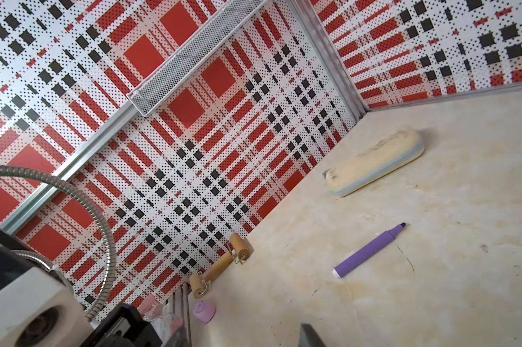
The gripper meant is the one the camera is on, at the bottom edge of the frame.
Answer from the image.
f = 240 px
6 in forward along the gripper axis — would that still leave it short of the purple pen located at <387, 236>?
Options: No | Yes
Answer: Yes
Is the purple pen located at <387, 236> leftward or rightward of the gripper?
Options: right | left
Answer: right
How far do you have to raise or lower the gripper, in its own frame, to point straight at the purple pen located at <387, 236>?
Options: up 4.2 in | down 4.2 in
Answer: down 4.2 in
